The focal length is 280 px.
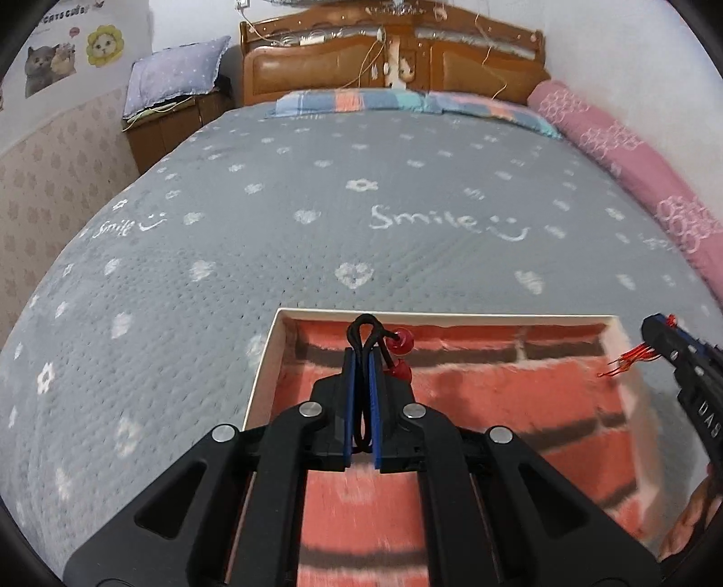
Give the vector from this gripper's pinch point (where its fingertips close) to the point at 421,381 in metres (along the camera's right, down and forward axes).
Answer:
(0.047, 0.038, 0.075)

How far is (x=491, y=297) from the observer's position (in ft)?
0.884

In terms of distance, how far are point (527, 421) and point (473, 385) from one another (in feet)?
0.184

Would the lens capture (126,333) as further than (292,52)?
No

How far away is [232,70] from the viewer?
1.127 metres

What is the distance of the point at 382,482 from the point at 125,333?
0.304 metres

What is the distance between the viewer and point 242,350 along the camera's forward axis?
22.9 cm

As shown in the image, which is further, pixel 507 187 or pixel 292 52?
pixel 292 52

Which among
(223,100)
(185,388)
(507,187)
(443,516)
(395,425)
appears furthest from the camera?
(223,100)

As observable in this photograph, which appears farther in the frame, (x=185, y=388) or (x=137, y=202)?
(x=137, y=202)

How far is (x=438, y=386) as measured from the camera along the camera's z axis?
20.2 cm

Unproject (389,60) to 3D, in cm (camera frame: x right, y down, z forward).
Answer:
(14.7, -118.3, 109.3)

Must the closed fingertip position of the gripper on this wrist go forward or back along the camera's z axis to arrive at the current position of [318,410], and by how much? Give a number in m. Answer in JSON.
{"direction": "back", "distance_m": 0.062}

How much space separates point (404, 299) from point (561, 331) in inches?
6.36

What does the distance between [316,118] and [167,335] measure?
3.029ft

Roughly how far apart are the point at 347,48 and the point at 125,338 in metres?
1.557

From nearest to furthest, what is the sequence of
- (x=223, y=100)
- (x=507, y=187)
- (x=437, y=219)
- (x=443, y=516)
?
1. (x=443, y=516)
2. (x=437, y=219)
3. (x=507, y=187)
4. (x=223, y=100)

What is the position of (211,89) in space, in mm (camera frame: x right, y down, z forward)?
(-766, -1014, 1004)

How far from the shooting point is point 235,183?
47.8 centimetres

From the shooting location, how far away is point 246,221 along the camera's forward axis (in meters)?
0.378

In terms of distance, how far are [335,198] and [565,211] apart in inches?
17.15

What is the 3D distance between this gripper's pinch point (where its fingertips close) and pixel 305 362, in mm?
102

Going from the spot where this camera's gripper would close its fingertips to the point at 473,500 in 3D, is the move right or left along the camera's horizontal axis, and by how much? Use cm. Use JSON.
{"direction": "right", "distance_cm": 2.1}

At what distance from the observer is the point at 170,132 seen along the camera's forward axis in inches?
42.49

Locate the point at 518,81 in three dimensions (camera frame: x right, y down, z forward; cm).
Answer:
(86.7, -113.7, 103.9)

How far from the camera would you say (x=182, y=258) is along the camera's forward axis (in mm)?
321

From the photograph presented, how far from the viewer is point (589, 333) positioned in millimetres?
216
